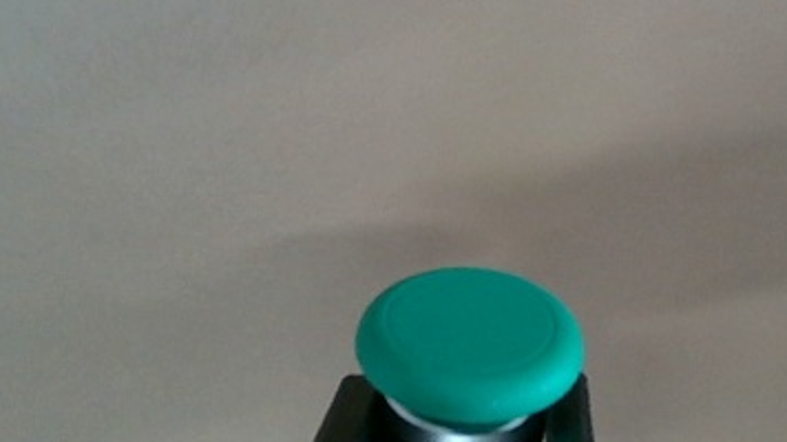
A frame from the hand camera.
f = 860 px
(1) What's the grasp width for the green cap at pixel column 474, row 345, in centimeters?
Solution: 4
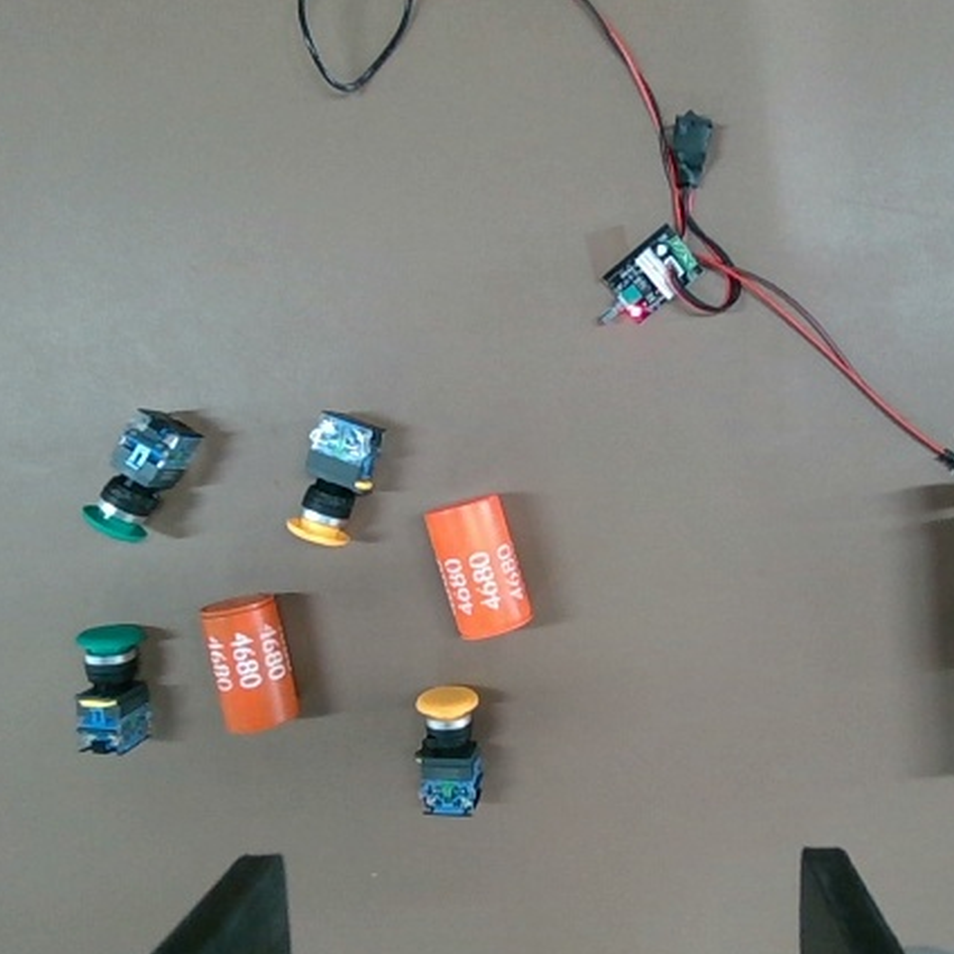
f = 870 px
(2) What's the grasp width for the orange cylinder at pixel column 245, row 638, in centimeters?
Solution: 5
